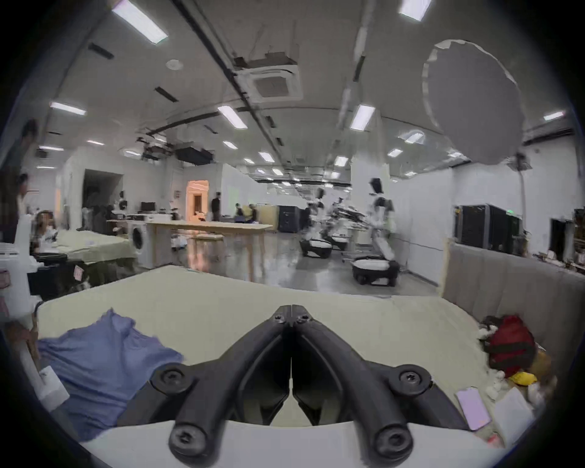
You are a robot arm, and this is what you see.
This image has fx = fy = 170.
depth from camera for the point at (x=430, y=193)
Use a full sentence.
In camera coordinates, the point at (x=430, y=193) has a depth of 215.5 cm.
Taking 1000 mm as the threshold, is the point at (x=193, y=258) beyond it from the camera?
yes
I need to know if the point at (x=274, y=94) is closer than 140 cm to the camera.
no
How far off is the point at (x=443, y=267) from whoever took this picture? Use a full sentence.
The camera sees the point at (x=443, y=267) at a depth of 186.7 cm.
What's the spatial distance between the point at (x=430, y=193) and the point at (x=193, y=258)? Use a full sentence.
The vector from the point at (x=430, y=193) to the point at (x=193, y=258) has a length of 445.2 cm.
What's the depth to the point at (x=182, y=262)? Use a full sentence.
The point at (x=182, y=262) appears at a camera distance of 274.8 cm.
